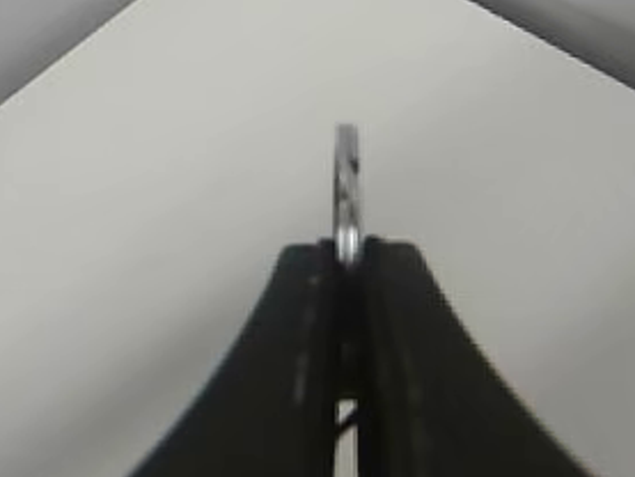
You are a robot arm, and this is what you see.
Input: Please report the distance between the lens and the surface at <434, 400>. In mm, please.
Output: 88 millimeters
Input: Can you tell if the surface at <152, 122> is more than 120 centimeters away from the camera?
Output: no
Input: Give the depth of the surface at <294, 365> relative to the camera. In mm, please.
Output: 93 millimeters
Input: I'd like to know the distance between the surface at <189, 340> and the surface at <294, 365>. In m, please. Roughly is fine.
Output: 0.42 meters
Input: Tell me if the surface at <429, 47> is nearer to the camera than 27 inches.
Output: yes
